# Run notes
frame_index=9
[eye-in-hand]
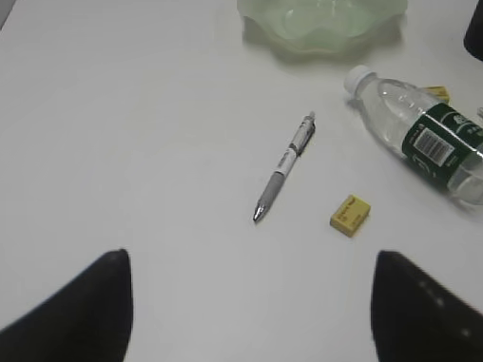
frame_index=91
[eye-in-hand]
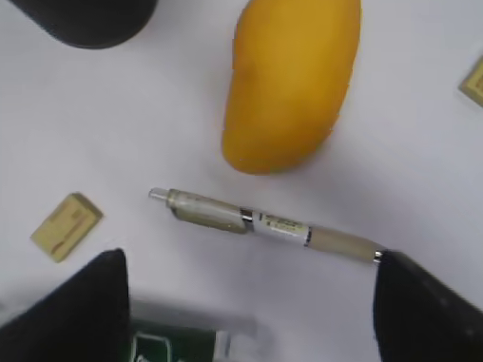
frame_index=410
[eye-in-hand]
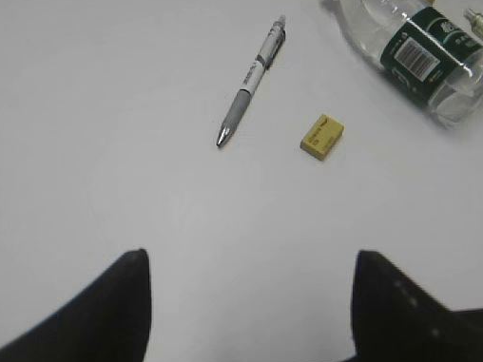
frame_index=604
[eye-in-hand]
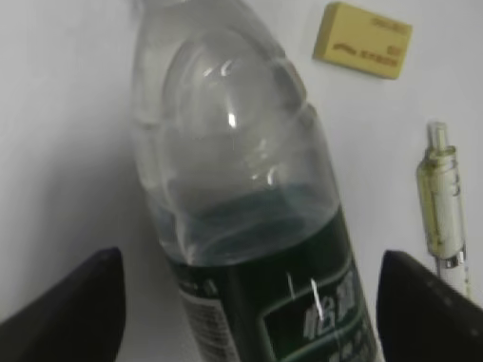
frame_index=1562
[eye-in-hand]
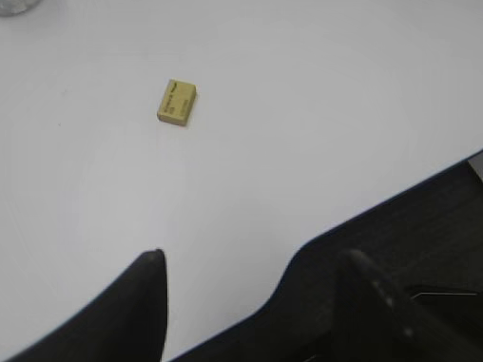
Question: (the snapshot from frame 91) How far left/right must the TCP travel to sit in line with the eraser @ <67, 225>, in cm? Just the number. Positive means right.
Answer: -9.6

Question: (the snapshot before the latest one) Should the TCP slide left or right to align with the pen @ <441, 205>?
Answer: right

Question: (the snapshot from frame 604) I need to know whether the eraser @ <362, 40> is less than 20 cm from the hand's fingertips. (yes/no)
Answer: yes

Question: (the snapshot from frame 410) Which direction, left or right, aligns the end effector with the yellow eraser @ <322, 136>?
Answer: right

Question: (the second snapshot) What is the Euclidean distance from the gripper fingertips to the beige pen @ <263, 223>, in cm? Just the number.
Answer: 14.0

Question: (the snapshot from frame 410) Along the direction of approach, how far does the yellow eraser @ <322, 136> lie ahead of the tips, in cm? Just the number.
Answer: 25.0

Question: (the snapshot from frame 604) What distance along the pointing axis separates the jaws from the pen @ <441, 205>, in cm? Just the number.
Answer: 7.0

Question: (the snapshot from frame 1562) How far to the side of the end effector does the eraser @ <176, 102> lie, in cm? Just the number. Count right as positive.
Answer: -5.1

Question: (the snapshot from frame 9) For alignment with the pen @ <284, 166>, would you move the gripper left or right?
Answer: right

